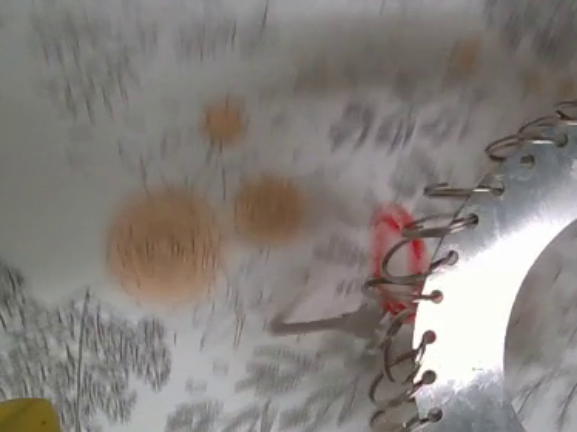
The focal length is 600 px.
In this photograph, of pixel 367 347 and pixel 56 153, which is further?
pixel 367 347

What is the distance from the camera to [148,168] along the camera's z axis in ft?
0.73

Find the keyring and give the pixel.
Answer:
(466, 324)

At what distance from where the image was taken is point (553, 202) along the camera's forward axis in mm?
164

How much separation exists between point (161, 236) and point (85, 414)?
0.06 m

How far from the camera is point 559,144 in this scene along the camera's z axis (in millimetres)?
162

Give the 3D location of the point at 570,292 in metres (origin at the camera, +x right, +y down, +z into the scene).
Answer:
(0.144, 0.039, 0.296)

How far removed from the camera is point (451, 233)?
0.537ft

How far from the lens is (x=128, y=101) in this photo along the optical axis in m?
0.23

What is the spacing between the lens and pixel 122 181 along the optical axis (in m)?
0.22

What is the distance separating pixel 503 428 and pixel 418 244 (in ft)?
0.35

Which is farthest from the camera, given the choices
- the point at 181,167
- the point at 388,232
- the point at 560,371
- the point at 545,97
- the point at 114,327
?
the point at 545,97

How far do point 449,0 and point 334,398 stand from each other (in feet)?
0.68

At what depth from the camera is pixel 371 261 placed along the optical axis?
25.2 cm

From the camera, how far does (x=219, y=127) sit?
0.24 metres

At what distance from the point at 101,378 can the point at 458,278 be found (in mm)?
119

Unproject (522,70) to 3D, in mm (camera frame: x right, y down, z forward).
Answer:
(129, -80, 318)

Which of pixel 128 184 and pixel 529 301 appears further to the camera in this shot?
pixel 529 301
